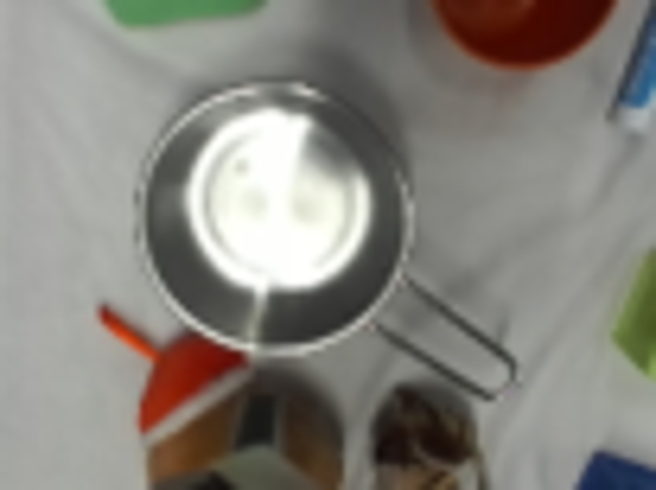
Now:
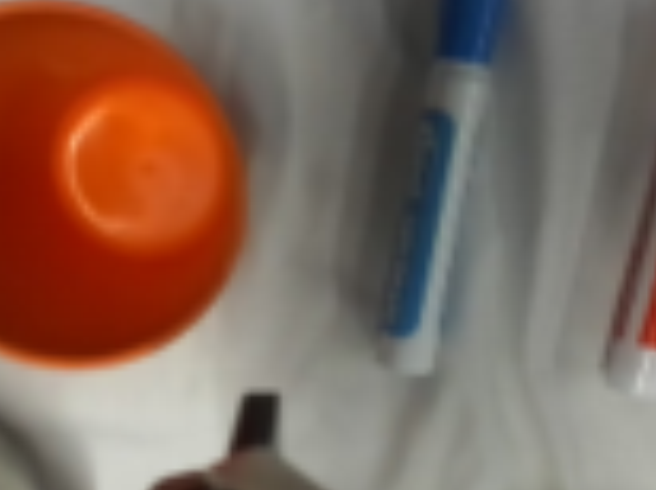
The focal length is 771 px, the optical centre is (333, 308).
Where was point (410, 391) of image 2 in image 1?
[625, 145]
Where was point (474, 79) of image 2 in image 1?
out of view
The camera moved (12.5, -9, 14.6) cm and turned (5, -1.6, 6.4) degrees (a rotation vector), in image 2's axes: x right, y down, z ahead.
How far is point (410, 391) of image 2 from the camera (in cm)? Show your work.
Match in image 1: (625, 145)
Lens distortion: small
With the camera's turn undone = (625, 145) rotated by (-5, 1.6, -6.4) degrees = (629, 180)
Shift in x = 629 − 410 = 219 px
Pixels from centre = 629 − 333 = 296 px
Depth = (focal length × move right − pixels from centre × move ahead) ÷ shift = (771 × 12.5 − 296 × 14.6) ÷ 219 = (9637.5 − 4321.6) ÷ 219 = 5315.9 ÷ 219 = 24.3 cm
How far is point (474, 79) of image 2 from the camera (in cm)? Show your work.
Match in image 1: out of view, so can't triangulate
Estimated depth ≈ 21.5 cm
